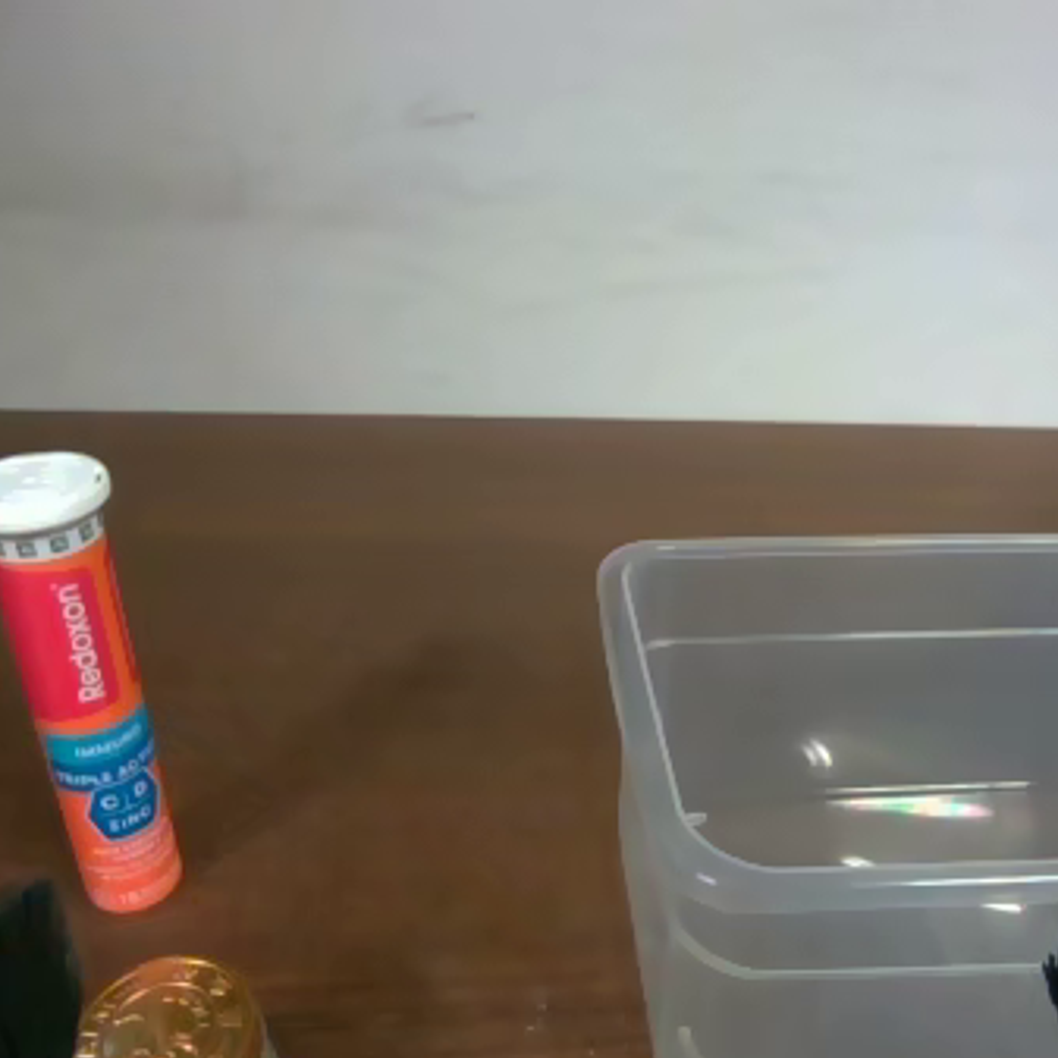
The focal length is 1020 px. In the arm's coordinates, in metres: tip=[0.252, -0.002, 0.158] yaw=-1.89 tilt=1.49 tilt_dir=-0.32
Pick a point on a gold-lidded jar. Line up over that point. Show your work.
Gold-lidded jar: at (161, 1053)
Spot straight below the gripper: below the image
Gap right in the image ≈ -0.080 m
Gap up in the image ≈ 0.062 m
Image right, in the arm's axes = (cos(yaw), sin(yaw)) = (cos(-1.89), sin(-1.89)) = (-0.314, -0.949)
Image up, in the arm's axes = (-sin(yaw), cos(yaw)) = (0.949, -0.314)
Move = gap right · image right + gap up · image up = -0.080 · (-0.314, -0.949) + 0.062 · (0.949, -0.314) = (0.084, 0.056) m
New position = tip + move = (0.252, -0.002) + (0.084, 0.056) = (0.336, 0.054) m
Length of the move = √(0.084² + 0.056²) = 0.101 m
Lined up to begin with (within 0.02 m)? 0.101 ≥ 0.02, so no
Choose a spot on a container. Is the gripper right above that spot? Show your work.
Container: at (890, 915)
Spot straight below the gripper: below the image
Gap right in the image ≈ 0.068 m
Gap up in the image ≈ 0.078 m
Image right, in the arm's axes = (cos(yaw), sin(yaw)) = (cos(-1.89), sin(-1.89)) = (-0.314, -0.949)
Image up, in the arm's axes = (-sin(yaw), cos(yaw)) = (0.949, -0.314)
Move = gap right · image right + gap up · image up = 0.068 · (-0.314, -0.949) + 0.078 · (0.949, -0.314) = (0.053, -0.089) m
New position = tip + move = (0.252, -0.002) + (0.053, -0.089) = (0.305, -0.091) m
Length of the move = √(0.053² + (-0.089)²) = 0.104 m
Lined up (within 0.02 m)? 0.104 ≥ 0.02, so no
